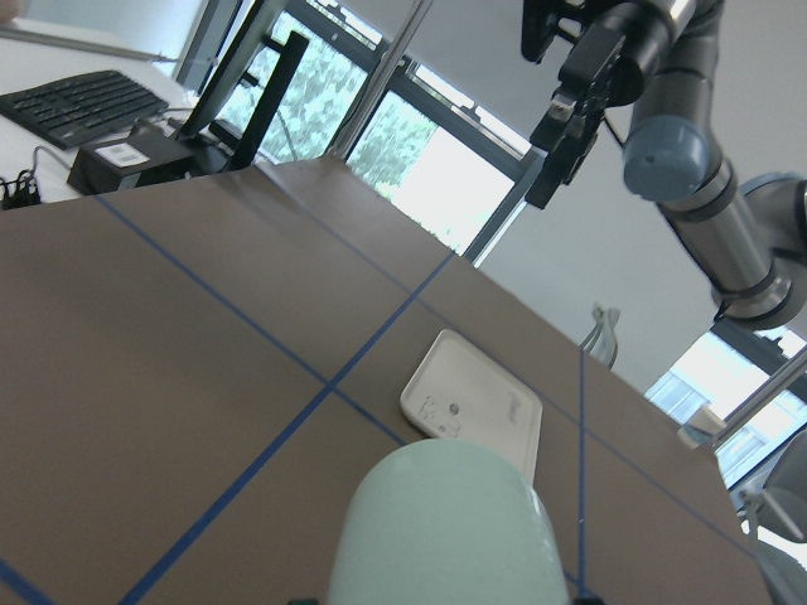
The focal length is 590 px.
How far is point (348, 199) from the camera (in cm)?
132.0
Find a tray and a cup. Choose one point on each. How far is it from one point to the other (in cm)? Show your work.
Tray: pixel (473, 410), depth ≈ 90.3 cm
Cup: pixel (441, 530), depth ≈ 14.9 cm
Offset in the image plane ≈ 14.4 cm
Depth offset = 90.3 - 14.9 = 75.4 cm
Straight-line distance = √(offset in the image plane² + depth offset²) = √(14.4² + 75.4²) = 76.8 cm
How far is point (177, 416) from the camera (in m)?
0.564
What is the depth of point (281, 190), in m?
1.144
